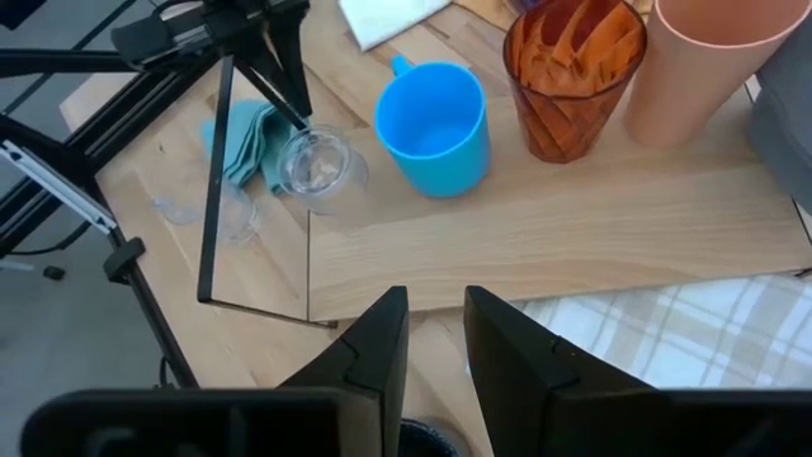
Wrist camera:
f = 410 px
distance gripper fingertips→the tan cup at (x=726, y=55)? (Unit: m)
That's about 0.244 m.
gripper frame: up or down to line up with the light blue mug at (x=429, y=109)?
The gripper should go up.
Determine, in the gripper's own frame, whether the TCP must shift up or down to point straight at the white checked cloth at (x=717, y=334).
You'd move down.
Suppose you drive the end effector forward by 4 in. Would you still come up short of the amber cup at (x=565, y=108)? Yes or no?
yes
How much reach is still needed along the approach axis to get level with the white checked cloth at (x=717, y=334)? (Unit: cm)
About 17.1 cm, forward only.
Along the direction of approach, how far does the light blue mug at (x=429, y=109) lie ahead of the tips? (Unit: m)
Approximately 0.290 m.
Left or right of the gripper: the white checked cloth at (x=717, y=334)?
Right, as far as I can tell.
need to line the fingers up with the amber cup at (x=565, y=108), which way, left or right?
From what I can see, right.
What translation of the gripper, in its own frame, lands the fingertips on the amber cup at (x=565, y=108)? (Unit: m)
Shift 0.096 m right, 0.036 m up and 0.190 m forward.
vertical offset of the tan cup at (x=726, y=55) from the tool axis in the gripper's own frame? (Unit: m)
The up/down offset of the tan cup at (x=726, y=55) from the tool axis, in the end effector's frame, is 0.068 m up.
